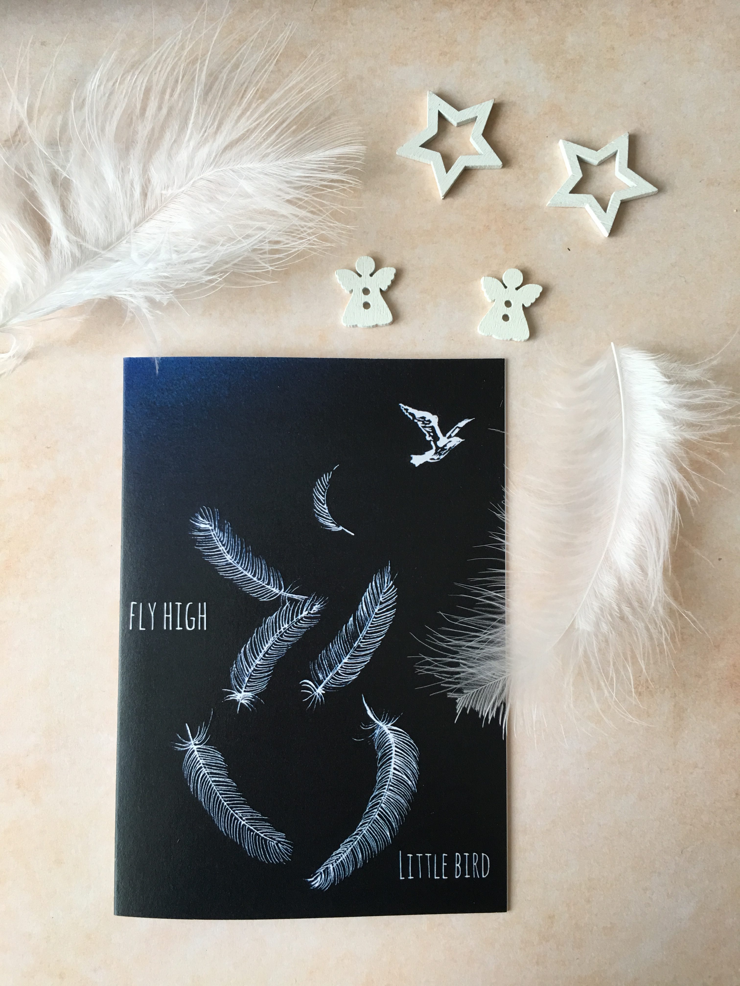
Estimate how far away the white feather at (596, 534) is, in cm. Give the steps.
Opposite edges: (660, 356), (492, 717)
Real span ≈ 10.7 cm
Span in pixels = √((660 - 492)² + (717 - 356)²) = 398 px
Focal length ≈ 830 px
Distance from the camera = focal length · real span / span in pixels = 830 · 10.7 / 398 = 22.3 cm
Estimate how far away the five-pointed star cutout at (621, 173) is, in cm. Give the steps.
Opposite edges: (556, 191), (657, 191)
Real span ≈ 2.9 cm
Span in pixels = 657 - 556 = 101 px
Distance from the camera = focal length · real span / span in pixels = 830 · 2.9 / 101 = 23.8 cm
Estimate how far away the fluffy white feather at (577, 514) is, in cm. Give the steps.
Opposite edges: (659, 355), (489, 718)
Real span ≈ 10.8 cm
Span in pixels = √((659 - 489)² + (718 - 355)²) = 401 px
Distance from the camera = focal length · real span / span in pixels = 830 · 10.8 / 401 = 22.4 cm
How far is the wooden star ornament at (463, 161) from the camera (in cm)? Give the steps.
Opposite edges: (441, 98), (441, 197)
Real span ≈ 2.8 cm
Span in pixels = 197 - 98 = 99 px
Distance from the camera = focal length · real span / span in pixels = 830 · 2.8 / 99 = 23.5 cm
